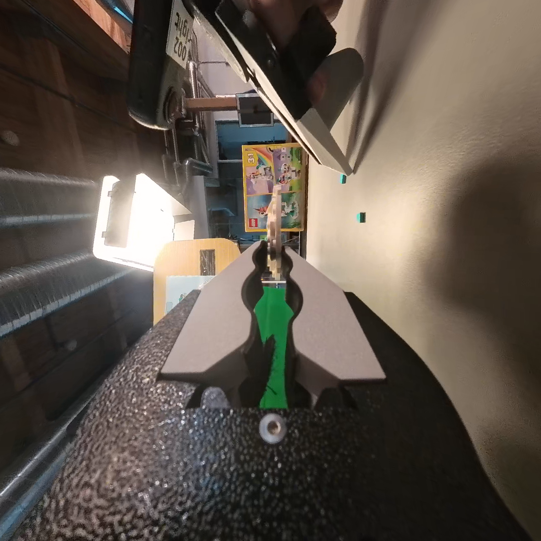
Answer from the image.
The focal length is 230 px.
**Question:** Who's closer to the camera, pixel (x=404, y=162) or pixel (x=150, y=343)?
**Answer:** pixel (x=150, y=343)

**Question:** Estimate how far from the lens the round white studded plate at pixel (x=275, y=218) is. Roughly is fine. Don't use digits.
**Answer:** five inches

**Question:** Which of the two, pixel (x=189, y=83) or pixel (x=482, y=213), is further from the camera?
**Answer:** pixel (x=189, y=83)

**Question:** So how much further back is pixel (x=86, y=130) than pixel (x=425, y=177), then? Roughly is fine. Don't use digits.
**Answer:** one hundred seventeen inches

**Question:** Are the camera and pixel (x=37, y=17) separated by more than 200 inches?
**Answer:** no

